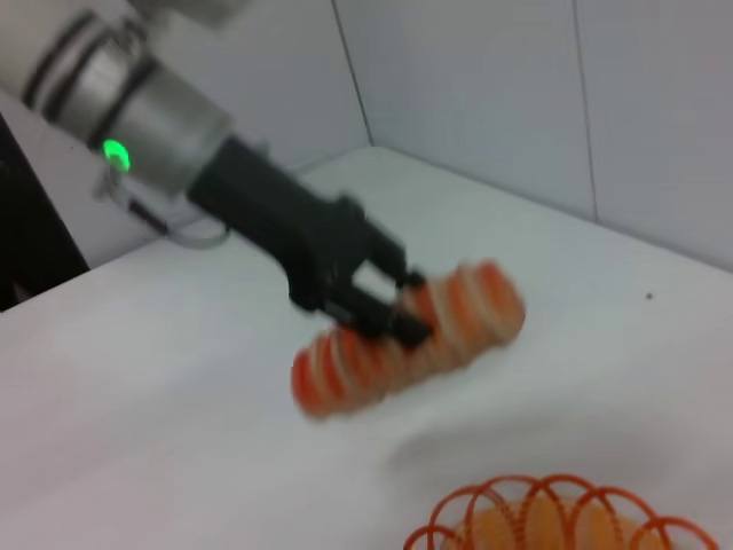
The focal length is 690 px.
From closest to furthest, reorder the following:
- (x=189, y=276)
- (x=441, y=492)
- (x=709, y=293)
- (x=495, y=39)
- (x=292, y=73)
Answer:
(x=441, y=492) → (x=709, y=293) → (x=495, y=39) → (x=189, y=276) → (x=292, y=73)

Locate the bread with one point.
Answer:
[458,315]

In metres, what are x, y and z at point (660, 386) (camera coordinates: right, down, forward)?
(0.182, 0.070, 0.444)

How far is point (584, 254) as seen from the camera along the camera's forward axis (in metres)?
0.594

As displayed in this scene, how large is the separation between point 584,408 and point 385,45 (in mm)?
532

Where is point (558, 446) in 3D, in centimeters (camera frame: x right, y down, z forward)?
(11.2, 10.3, 42.5)

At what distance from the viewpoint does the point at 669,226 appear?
560mm

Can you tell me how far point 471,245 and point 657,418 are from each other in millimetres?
275

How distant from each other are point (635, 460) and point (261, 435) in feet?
0.836

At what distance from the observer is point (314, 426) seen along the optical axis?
19.68 inches

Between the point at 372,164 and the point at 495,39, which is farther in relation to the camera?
the point at 372,164

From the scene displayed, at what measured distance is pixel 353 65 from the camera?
0.916 meters

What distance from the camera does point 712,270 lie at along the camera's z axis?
0.529 meters

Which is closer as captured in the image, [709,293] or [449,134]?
[709,293]

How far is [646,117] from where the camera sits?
52.7cm

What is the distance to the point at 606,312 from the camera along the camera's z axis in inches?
20.53

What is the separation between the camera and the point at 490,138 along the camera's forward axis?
718mm

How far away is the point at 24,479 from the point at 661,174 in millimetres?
545
